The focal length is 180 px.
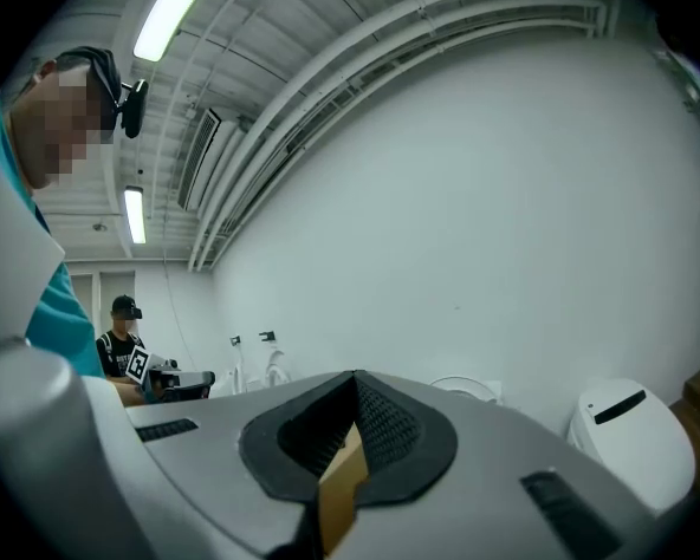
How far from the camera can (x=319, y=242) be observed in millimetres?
1312

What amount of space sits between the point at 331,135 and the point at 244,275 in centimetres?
196.3

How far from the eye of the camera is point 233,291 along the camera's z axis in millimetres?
2499

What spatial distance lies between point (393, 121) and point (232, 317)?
10.626ft

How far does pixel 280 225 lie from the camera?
1642 mm

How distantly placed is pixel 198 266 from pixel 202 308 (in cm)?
86.0

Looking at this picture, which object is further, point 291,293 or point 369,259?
point 291,293

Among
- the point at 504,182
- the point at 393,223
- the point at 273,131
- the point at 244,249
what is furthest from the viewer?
the point at 244,249

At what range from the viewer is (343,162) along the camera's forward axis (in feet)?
3.824

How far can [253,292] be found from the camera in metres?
2.035

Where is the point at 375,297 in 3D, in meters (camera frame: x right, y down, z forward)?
(0.149, 0.101, 1.035)

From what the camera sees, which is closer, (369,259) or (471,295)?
(471,295)

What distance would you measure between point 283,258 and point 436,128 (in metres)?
1.541

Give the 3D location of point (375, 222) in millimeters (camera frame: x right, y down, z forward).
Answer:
(150, -342, 1026)

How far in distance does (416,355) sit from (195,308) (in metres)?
4.004

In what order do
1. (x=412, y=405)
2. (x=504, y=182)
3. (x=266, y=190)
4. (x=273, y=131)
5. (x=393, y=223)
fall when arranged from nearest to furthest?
(x=412, y=405), (x=504, y=182), (x=393, y=223), (x=273, y=131), (x=266, y=190)

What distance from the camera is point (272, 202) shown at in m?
1.752

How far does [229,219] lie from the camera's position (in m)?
2.084

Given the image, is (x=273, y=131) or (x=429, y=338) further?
(x=273, y=131)

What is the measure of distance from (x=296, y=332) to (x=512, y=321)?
153.3 centimetres

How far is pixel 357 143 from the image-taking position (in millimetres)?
1088

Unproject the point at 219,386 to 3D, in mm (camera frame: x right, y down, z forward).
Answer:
(-2004, 1620, 2119)

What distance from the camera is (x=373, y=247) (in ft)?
3.411
